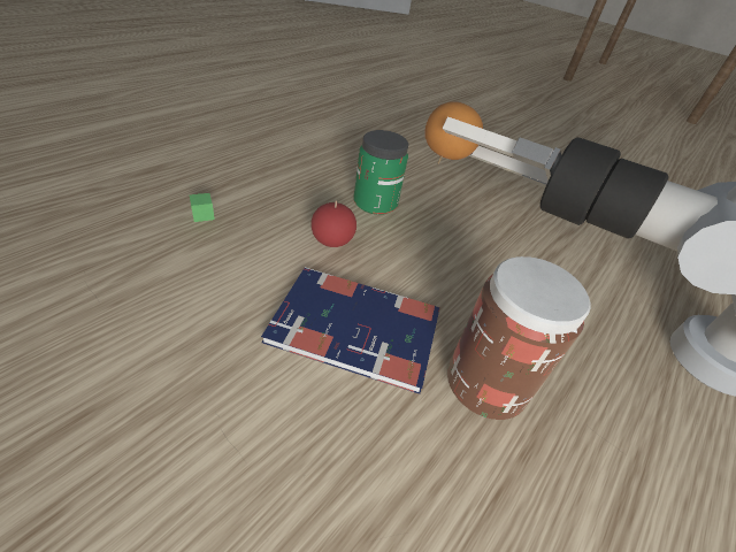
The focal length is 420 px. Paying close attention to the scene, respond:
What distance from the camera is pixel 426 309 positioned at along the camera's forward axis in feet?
1.670

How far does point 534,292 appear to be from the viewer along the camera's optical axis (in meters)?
0.347

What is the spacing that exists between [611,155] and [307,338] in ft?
1.191

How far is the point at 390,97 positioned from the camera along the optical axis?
1.049 m

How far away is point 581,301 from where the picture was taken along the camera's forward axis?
34.7 cm

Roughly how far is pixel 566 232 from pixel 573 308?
15.99 inches

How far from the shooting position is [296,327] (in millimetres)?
463

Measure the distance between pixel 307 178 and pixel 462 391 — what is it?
453 millimetres

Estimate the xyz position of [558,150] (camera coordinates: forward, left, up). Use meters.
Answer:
(0.419, -0.189, 0.125)

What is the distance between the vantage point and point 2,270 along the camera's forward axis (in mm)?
481

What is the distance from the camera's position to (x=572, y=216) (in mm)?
450

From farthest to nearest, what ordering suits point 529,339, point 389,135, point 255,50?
1. point 255,50
2. point 389,135
3. point 529,339

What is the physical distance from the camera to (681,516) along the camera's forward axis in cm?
37.8

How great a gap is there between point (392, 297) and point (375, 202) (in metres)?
0.187

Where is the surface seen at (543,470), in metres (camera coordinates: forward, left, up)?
(0.392, -0.163, -0.182)

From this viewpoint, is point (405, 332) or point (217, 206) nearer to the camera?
point (405, 332)

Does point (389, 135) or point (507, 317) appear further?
point (389, 135)
